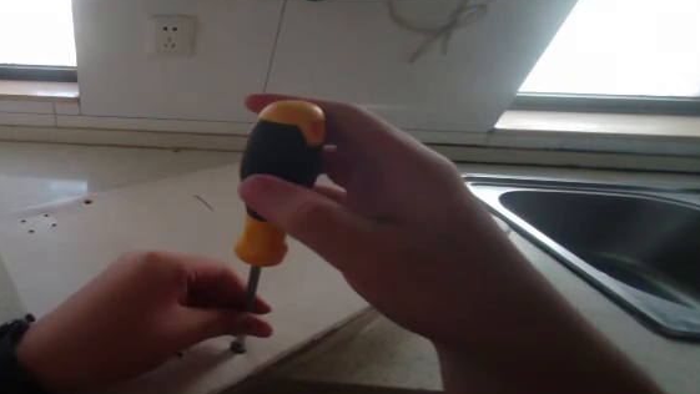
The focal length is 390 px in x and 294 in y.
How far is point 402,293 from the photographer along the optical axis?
0.523 ft

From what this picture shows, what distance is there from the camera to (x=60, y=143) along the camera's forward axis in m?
0.649

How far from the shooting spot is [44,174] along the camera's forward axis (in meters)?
0.528

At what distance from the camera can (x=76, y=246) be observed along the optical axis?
30.0cm

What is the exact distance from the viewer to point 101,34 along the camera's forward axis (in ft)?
1.792

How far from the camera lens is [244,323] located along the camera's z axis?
0.229 metres

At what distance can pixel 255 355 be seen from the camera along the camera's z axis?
0.263 metres

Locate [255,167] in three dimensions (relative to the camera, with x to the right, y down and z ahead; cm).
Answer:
(-3.7, -1.6, 17.3)

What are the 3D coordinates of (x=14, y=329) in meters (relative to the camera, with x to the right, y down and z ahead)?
(-0.154, 0.092, 0.151)

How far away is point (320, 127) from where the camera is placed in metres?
0.168

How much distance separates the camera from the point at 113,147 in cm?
68.4
